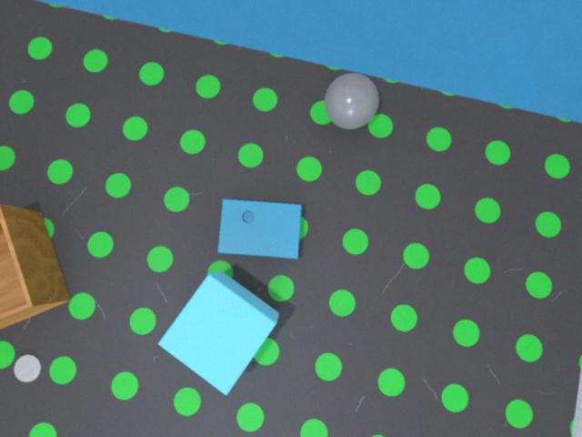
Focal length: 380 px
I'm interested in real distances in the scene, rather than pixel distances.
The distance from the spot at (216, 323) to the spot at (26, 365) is 17.1 cm.
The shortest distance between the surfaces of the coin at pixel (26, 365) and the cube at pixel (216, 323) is 11.2 cm.
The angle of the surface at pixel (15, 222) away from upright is 0°.
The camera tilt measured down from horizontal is 83°.
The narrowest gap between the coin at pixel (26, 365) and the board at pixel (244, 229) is 16.4 cm.
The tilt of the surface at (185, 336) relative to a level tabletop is 0°.
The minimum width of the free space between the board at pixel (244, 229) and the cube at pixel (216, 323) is 1.5 cm.
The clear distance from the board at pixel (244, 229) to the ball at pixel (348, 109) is 7.0 cm.
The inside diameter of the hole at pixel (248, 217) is 1.0 cm.
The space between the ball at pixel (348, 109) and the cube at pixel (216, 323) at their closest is 14.9 cm.
